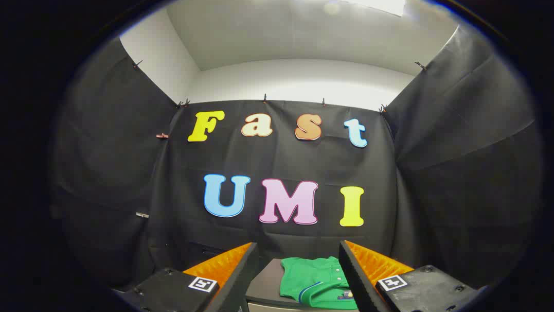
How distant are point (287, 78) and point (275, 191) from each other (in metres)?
1.67

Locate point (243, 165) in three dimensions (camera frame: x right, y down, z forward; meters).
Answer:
(-0.233, 0.071, 1.136)

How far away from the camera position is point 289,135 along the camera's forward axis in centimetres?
123.3

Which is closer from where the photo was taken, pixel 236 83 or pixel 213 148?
pixel 213 148

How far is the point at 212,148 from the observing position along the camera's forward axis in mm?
1214

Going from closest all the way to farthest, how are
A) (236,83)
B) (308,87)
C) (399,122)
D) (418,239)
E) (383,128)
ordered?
(418,239) → (399,122) → (383,128) → (308,87) → (236,83)

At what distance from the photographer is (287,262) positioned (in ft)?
1.44

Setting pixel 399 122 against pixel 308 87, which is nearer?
pixel 399 122

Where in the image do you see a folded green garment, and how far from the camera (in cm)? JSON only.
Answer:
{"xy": [317, 287], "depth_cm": 27.0}

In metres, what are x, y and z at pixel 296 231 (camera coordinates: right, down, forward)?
(0.107, 0.517, 0.913)

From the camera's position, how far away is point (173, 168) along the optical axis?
115.1 cm

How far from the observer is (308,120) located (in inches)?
50.43

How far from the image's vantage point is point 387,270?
0.212ft

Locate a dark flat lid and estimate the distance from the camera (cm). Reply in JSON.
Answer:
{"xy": [268, 284], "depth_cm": 32.2}

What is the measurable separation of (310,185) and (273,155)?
342mm

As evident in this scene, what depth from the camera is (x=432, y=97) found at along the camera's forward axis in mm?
621

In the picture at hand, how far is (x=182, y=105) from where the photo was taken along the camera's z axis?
1.48 meters

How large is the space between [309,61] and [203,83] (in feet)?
5.26

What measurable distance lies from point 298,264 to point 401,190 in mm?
906
